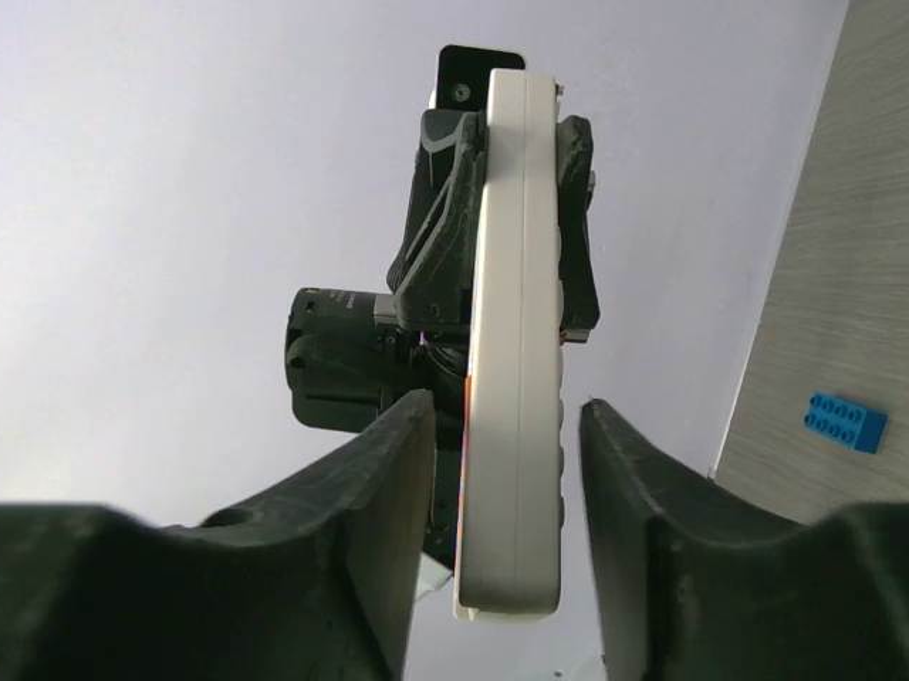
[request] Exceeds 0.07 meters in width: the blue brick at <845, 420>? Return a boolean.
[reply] false
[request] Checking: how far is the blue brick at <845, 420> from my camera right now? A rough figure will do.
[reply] roughly 47 centimeters
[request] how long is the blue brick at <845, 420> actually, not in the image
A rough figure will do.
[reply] roughly 6 centimeters
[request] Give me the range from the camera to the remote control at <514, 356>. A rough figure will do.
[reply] roughly 13 centimeters
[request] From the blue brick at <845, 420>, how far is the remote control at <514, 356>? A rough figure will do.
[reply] roughly 42 centimeters
